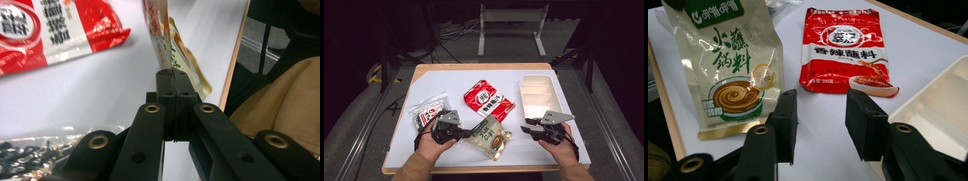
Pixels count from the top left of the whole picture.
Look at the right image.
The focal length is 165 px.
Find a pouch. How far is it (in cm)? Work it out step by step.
Location: (731, 68)
Endpoints: (684, 71), (781, 45)
Apparent span = √((781 − 684)² + (71 − 45)²) = 100 px
True span ≈ 11.2 cm
Distance from the camera = focal length × true span ÷ apparent span = 165 × 11.2 ÷ 100 = 18.5 cm
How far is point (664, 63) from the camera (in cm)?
28.1
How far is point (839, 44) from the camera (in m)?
0.319
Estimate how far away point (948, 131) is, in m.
0.207
